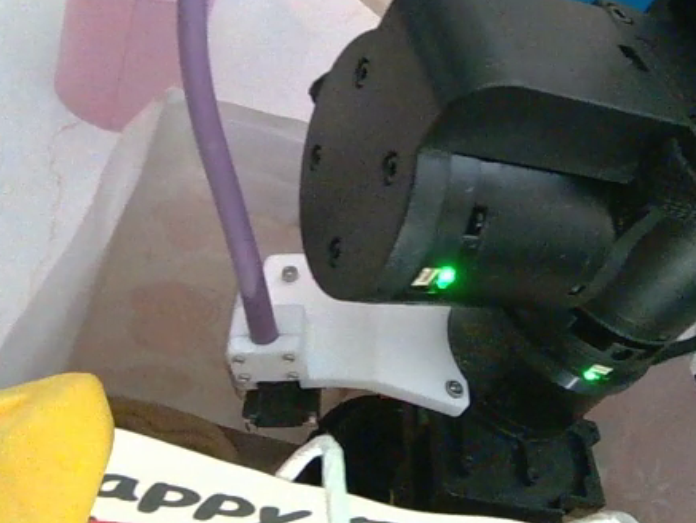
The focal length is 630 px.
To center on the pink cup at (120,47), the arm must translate left.
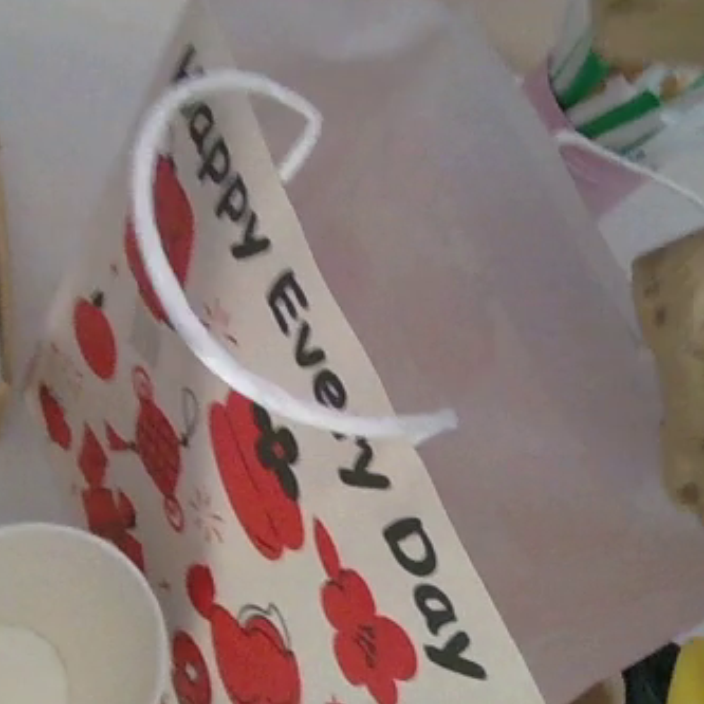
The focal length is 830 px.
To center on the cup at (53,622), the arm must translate left.
